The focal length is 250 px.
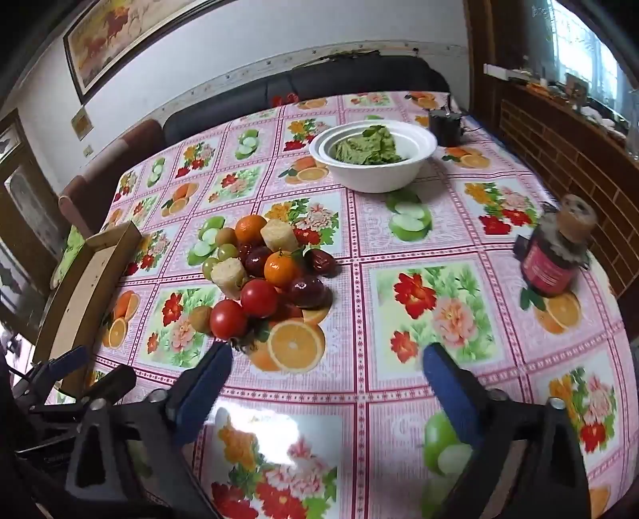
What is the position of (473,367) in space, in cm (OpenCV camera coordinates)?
(10.7, 6.8, 14.6)

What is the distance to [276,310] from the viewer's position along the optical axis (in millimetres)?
210

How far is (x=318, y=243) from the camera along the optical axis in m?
0.250

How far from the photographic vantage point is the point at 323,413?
149mm

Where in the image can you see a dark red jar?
(555,256)

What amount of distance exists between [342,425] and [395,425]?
0.036 metres

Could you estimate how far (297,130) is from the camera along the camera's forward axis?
41.0 cm

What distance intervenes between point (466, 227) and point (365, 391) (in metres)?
0.190

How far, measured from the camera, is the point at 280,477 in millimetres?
121

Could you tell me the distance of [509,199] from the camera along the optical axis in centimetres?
23.0

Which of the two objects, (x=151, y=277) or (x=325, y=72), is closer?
(x=151, y=277)

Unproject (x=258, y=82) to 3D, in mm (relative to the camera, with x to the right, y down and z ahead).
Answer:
(-415, -1177, 1123)

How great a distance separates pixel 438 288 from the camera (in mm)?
192

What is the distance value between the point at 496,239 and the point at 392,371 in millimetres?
171

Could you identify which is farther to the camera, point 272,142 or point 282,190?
point 272,142

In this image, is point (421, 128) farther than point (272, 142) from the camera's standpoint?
No

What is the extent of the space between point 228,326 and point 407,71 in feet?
5.076

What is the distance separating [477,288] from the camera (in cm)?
18.3

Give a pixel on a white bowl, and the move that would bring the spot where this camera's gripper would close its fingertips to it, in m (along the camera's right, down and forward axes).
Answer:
(376,176), offset (0.050, -0.138, 0.106)
